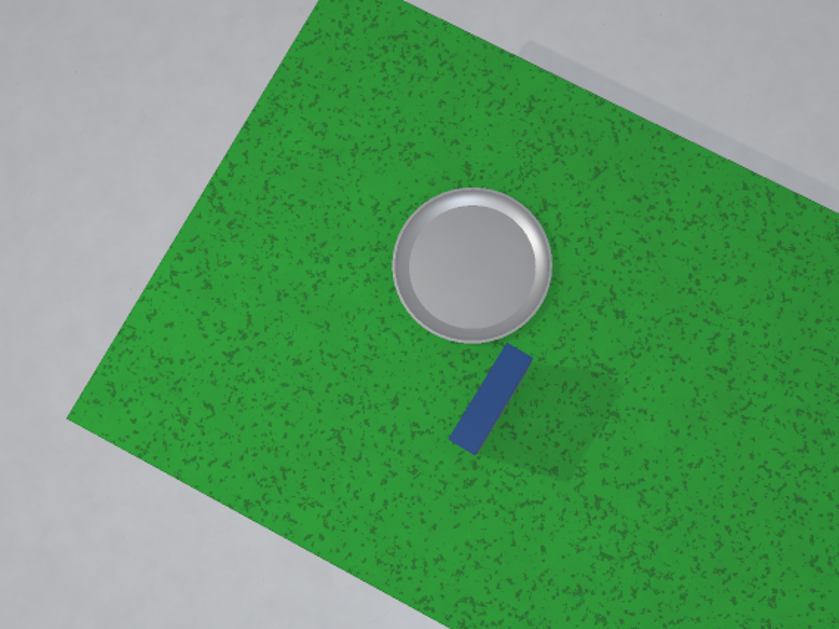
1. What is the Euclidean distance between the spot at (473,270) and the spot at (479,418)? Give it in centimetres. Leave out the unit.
26.5
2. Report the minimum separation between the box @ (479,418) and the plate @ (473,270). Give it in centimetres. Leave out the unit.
2.6
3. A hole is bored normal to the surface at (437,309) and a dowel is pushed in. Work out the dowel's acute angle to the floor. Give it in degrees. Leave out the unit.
89
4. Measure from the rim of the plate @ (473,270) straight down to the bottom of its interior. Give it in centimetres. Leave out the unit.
1.2
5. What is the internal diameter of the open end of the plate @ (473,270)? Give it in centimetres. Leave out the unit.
21.4
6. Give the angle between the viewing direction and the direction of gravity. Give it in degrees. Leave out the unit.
11
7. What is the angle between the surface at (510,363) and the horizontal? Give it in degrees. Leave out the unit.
0
